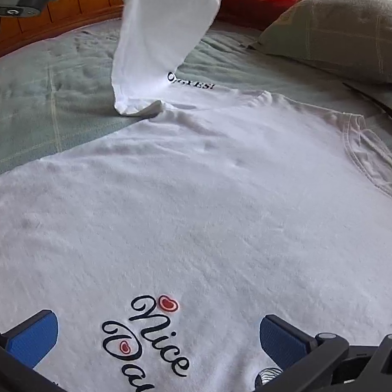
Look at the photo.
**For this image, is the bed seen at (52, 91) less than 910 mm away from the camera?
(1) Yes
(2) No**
1

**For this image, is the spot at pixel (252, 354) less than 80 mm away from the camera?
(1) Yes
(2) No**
2

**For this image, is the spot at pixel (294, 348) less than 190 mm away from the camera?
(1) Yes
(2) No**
1

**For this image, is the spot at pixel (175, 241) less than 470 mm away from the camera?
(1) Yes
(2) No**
1

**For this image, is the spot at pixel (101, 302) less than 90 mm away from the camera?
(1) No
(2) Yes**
1

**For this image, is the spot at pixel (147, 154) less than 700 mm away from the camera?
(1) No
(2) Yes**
2

